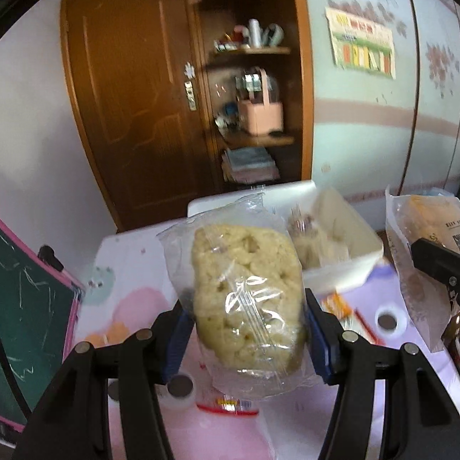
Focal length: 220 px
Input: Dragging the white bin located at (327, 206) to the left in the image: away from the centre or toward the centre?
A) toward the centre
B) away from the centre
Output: A) toward the centre
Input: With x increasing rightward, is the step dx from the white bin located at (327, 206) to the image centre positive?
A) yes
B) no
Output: B) no
